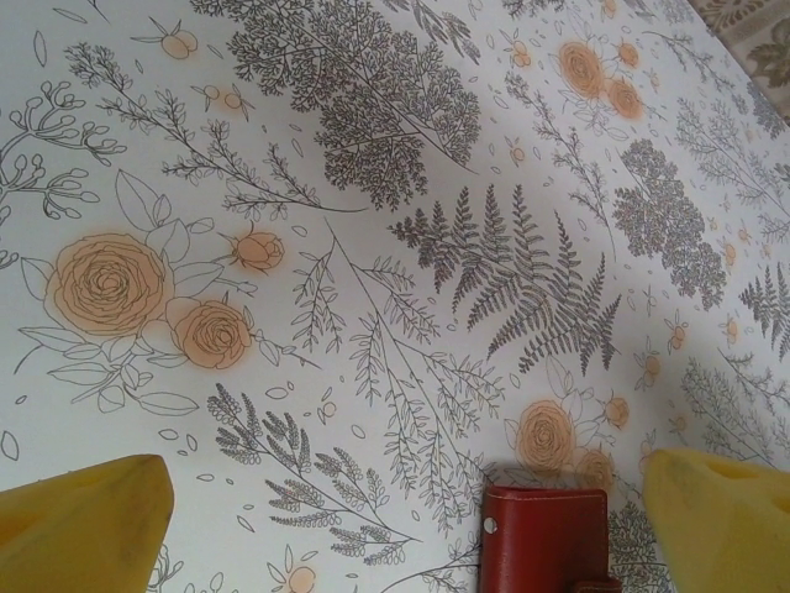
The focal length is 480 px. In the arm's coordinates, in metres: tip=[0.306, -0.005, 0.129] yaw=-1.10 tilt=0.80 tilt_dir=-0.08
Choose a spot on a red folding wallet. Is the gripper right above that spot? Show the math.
Red folding wallet: pixel (544, 536)
Spot straight below the gripper: (272, 435)
Gap right in the image ≈ 0.124 m
Gap up in the image ≈ -0.051 m
Image right, in the arm's axes = (cos(yaw), sin(yaw)) = (cos(-1.10), sin(-1.10)) = (0.454, -0.891)
Image up, in the arm's axes = (-sin(yaw), cos(yaw)) = (0.891, 0.454)
Move = gap right × image right + gap up × image up = 0.124 × (0.454, -0.891) + (-0.051) × (0.891, 0.454) = (0.011, -0.134) m
Target = tip + move = (0.306, -0.005) + (0.011, -0.134) = (0.317, -0.139) m
Length of the move = √(0.011² + (-0.134)²) = 0.134 m
Lined up (within 0.02 m)? 0.134 ≥ 0.02, so no
